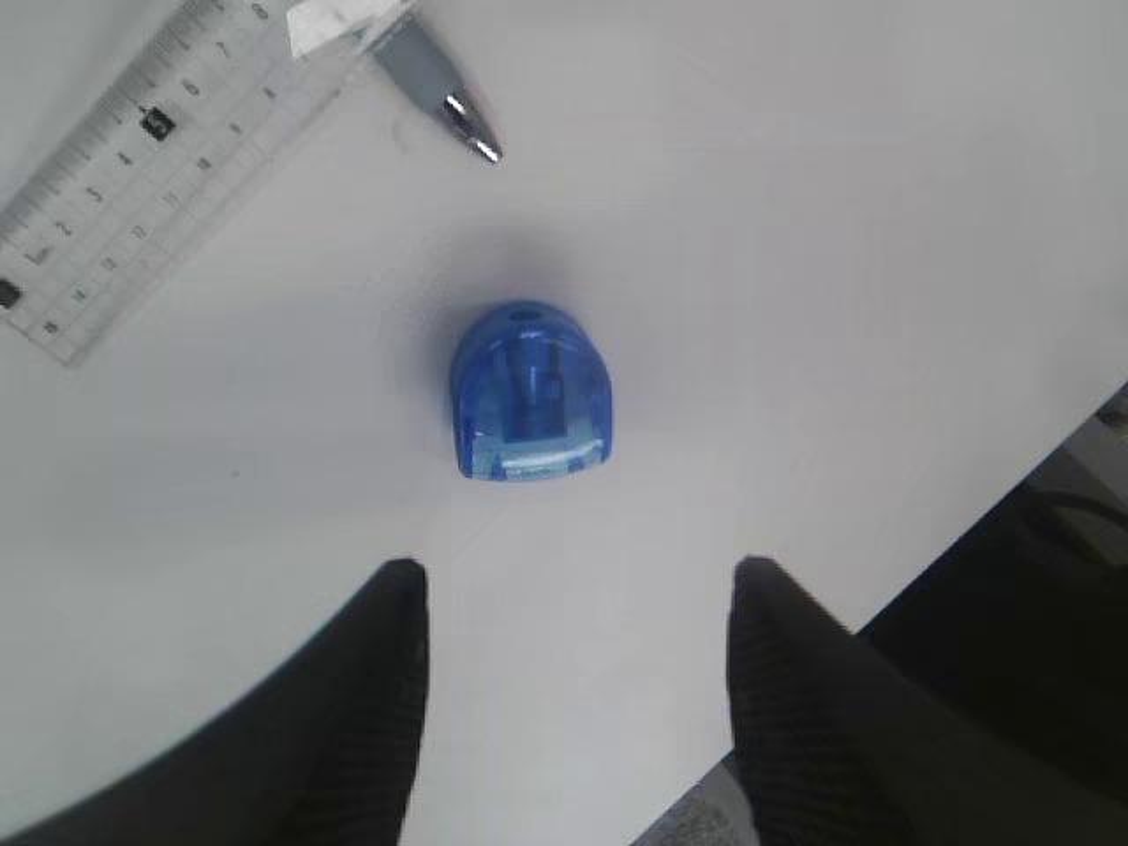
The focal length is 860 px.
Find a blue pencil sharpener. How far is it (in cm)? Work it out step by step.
Position in the image: (531, 383)
Edge pixels: (526, 301), (537, 479)
Apparent size = √((537 − 526)² + (479 − 301)²) = 178 px
Real size ≈ 4.1 cm
Distance from the camera = focal length × real size / apparent size = 860 × 4.1 / 178 = 19.8 cm
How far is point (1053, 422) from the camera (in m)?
0.24
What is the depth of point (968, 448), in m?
0.24
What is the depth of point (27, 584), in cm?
20.3
